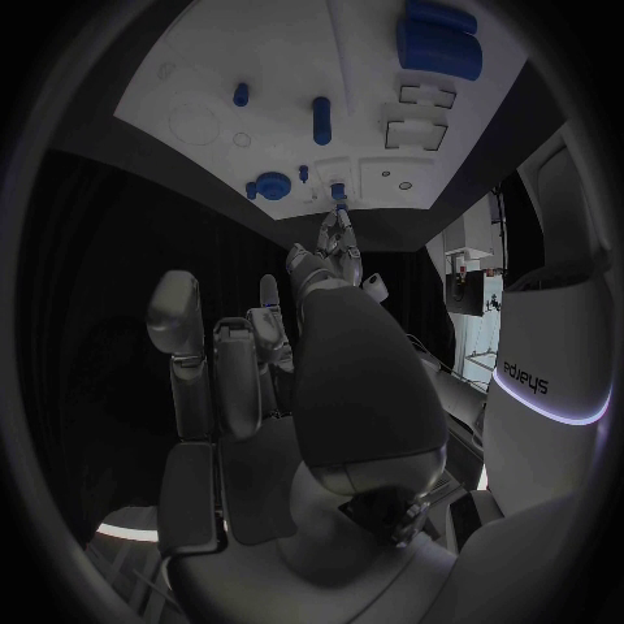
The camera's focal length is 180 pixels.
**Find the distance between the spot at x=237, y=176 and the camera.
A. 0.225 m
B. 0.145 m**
A.

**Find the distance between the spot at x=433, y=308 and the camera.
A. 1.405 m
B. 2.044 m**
A.

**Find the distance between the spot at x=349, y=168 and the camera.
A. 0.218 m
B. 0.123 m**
A.

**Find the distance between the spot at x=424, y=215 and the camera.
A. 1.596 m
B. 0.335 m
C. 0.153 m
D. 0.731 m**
B.

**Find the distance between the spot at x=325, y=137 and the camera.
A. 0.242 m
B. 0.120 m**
B.

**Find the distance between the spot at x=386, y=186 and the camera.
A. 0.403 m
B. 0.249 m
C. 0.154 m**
B.

